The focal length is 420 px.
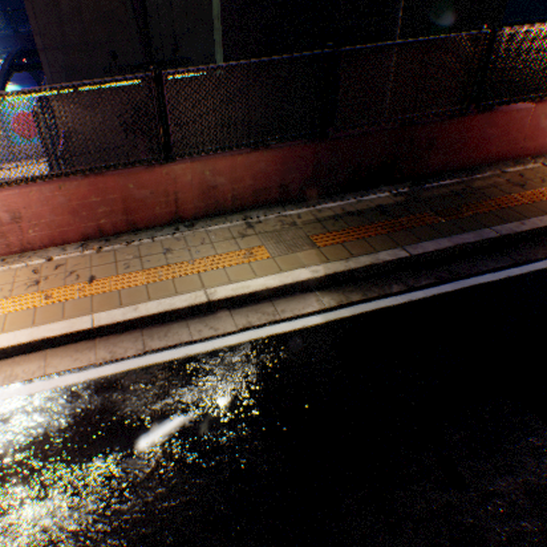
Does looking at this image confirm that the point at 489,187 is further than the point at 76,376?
Yes

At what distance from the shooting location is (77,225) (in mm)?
5929

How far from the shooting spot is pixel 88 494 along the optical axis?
11.1ft

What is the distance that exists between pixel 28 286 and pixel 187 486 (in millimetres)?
3485

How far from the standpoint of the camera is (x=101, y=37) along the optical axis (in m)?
13.8

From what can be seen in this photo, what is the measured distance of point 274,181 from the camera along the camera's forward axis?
22.2ft

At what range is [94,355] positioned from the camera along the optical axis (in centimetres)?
460

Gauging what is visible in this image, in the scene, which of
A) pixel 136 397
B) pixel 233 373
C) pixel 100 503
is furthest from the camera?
pixel 233 373

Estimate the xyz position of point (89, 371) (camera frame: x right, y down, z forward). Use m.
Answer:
(-2.02, 1.06, 4.43)

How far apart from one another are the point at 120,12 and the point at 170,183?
1130cm

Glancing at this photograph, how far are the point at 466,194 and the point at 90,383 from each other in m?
6.35

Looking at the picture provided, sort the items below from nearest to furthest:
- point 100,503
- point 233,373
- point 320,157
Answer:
point 100,503 < point 233,373 < point 320,157

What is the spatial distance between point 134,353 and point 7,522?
1.89m

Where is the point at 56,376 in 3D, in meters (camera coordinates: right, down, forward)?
(-2.36, 1.11, 4.36)

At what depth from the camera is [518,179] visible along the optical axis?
778cm

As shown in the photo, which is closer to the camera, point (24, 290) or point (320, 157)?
point (24, 290)

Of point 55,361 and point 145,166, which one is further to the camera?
point 145,166

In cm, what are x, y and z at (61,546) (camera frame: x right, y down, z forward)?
(-161, 206, 308)

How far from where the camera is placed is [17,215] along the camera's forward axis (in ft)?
18.1

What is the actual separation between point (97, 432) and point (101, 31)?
1459 centimetres

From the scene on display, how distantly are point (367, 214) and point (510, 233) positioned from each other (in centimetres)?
190

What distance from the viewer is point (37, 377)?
14.2 ft

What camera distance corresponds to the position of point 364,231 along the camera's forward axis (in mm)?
6382
